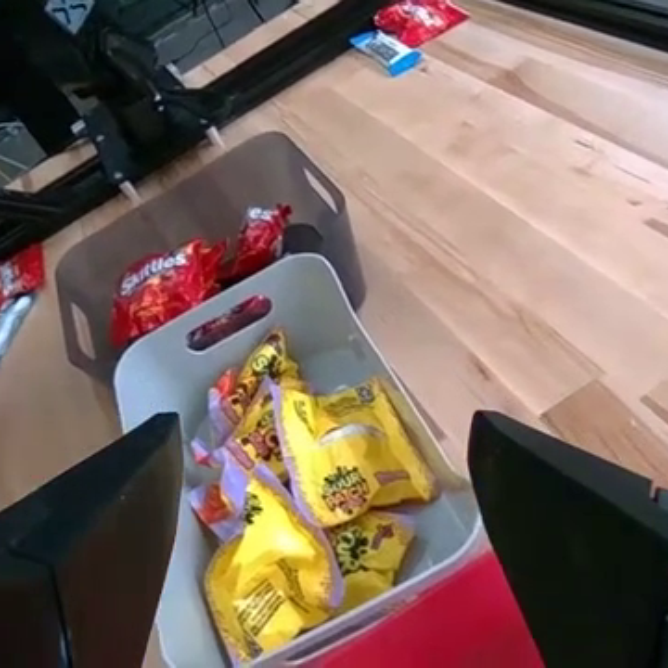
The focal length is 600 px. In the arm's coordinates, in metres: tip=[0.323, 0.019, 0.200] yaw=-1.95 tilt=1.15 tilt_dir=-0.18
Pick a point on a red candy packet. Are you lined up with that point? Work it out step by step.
Red candy packet: pixel (167, 281)
Spot straight below the gripper: below the image
Offset right in the image ≈ -0.155 m
Offset up in the image ≈ 0.249 m
Image right, in the arm's axes = (cos(yaw), sin(yaw)) = (cos(-1.95), sin(-1.95)) = (-0.370, -0.929)
Image up, in the arm's axes = (-sin(yaw), cos(yaw)) = (0.929, -0.370)
Move = offset right × image right + offset up × image up = -0.155 × (-0.370, -0.929) + 0.249 × (0.929, -0.370) = (0.289, 0.052) m
Goal = tip + move = (0.323, 0.019) + (0.289, 0.052) = (0.612, 0.071) m
Length of the move = √(0.289² + 0.052²) = 0.294 m
Lined up (within 0.02 m)? 0.294 ≥ 0.02, so no
